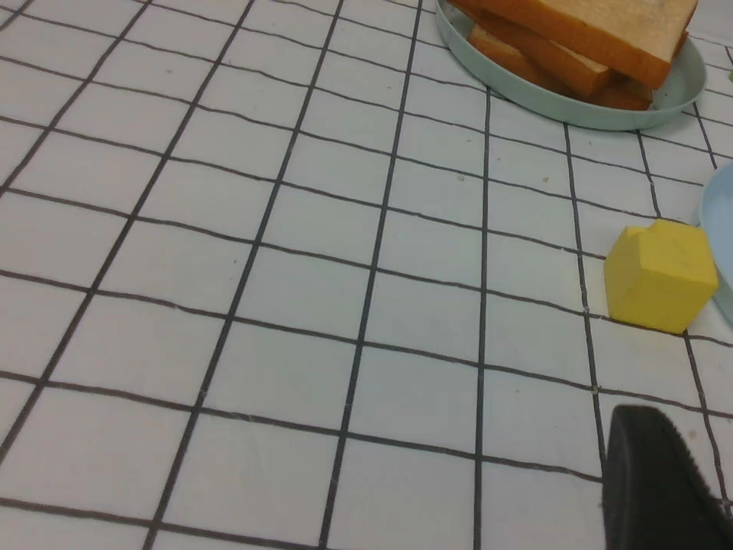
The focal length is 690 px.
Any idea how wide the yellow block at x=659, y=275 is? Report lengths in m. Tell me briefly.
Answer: I'd say 0.055 metres.
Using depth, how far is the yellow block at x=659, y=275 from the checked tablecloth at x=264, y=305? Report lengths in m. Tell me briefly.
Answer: Somewhere around 0.166 metres.
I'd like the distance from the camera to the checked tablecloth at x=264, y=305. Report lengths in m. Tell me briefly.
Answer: Depth: 0.271 metres.
